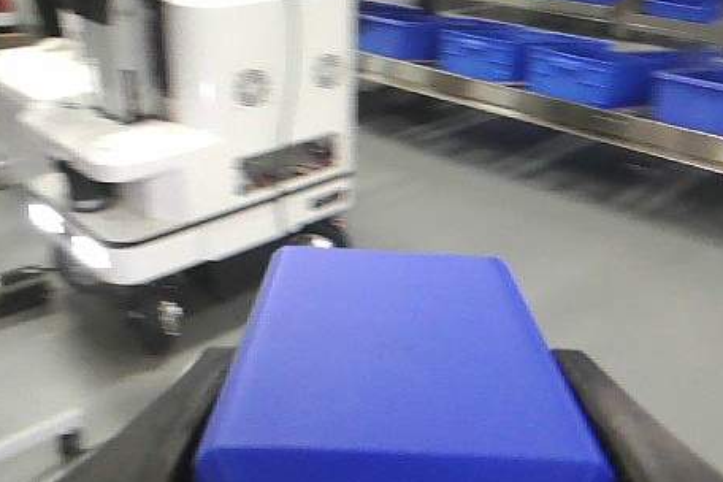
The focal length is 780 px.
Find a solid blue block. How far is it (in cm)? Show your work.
Position in the image: (403, 462)
Endpoints: (206, 432), (592, 432)
Size in pixels = 592 - 206 = 386 px
True size ≈ 4.5 cm
Distance = focal length * true size / size in pixels = 780 * 4.5 / 386 = 9.1 cm
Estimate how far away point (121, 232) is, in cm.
175.0
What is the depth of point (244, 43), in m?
1.758
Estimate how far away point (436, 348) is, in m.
0.110
